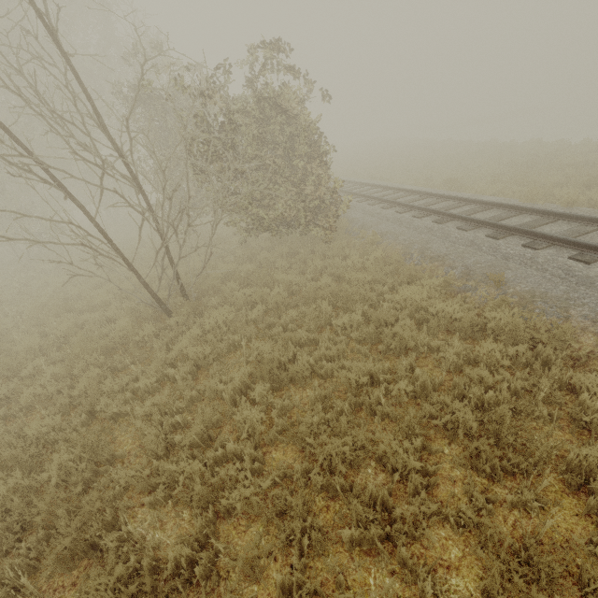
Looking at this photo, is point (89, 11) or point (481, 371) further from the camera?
point (89, 11)

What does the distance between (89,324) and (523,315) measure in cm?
1002

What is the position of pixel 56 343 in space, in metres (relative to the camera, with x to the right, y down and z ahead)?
(-6.33, 1.16, 7.81)

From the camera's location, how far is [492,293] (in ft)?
19.9

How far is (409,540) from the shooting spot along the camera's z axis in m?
3.13

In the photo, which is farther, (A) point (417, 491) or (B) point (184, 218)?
(B) point (184, 218)

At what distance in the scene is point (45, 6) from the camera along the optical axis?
5.07 m

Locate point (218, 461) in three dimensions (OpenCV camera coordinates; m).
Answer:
(-1.12, 2.26, 4.16)

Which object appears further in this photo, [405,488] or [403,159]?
[403,159]

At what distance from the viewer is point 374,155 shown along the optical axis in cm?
3086

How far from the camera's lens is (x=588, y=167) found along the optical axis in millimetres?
14180

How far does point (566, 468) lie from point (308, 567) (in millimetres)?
3023

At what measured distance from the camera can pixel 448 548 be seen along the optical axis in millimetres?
3023

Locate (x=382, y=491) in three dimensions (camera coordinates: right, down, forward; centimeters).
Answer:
(91, 208, 324)

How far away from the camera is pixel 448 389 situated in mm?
4703

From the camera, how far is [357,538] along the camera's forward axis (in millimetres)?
3088

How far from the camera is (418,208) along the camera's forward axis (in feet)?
34.9

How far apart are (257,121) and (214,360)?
6.88 m

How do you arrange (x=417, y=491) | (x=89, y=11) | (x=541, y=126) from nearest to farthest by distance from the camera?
1. (x=417, y=491)
2. (x=89, y=11)
3. (x=541, y=126)

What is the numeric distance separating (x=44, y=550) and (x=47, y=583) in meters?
0.67

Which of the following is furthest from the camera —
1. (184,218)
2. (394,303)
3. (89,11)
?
(89,11)
